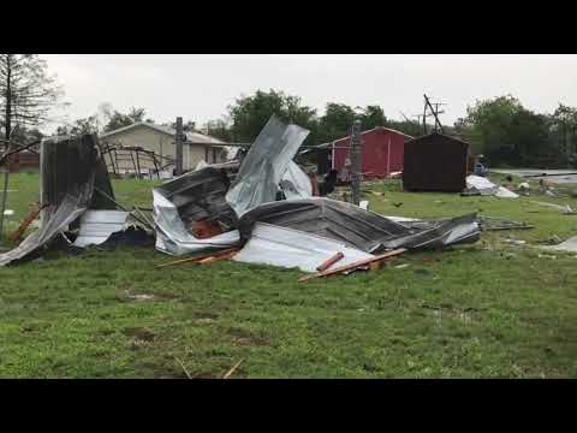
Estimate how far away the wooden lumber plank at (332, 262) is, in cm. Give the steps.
Edges: (317, 271), (343, 253)
True size ~ 40.7 cm
Apparent size = sqrt((343 - 317)**2 + (271 - 253)**2) = 32 px
Focal length ~ 600 px
Distance from the camera = focal length * true size / apparent size = 600 * 40.7 / 32 = 763.1 cm
